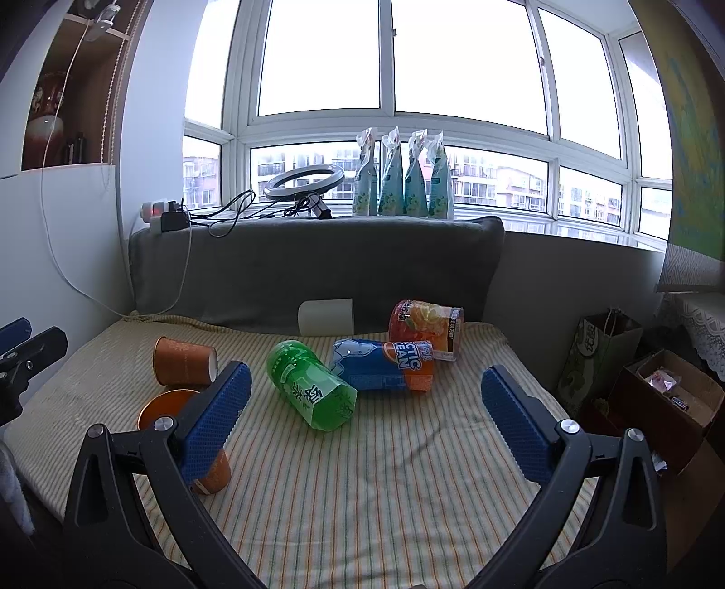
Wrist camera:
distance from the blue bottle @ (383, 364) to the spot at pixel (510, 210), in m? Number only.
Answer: 1.267
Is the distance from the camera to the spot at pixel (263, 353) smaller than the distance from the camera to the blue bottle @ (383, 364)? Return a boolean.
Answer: False
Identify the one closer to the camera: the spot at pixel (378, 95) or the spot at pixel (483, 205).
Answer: spot at pixel (378, 95)
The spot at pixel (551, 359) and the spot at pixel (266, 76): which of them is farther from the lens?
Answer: spot at pixel (266, 76)
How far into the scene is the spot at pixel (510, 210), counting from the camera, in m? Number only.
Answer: 1.246
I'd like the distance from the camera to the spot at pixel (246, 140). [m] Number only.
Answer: 1.127
